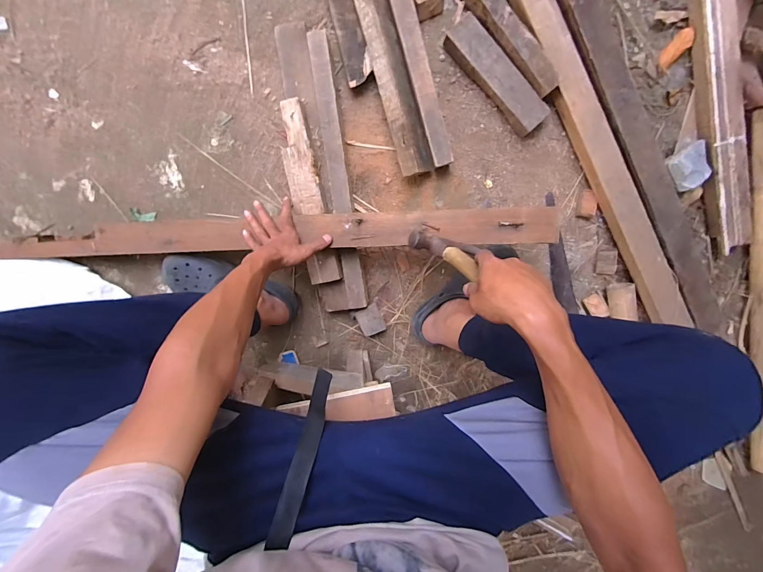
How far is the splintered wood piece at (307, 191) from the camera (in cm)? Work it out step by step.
Opposite edges: (283, 99), (327, 282)
True size ≈ 36.7 cm
Apparent size = √((327 − 283)² + (282 − 99)²) = 188 px
Focal length ≈ 350 px
Distance = focal length × true size / apparent size = 350 × 36.7 / 188 = 68.3 cm
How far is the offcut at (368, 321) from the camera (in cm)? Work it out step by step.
Opposite edges: (364, 308), (377, 334)
True size ≈ 6.4 cm
Apparent size = √((377 − 364)² + (334 − 308)²) = 29 px
Distance = focal length × true size / apparent size = 350 × 6.4 / 29 = 77.2 cm
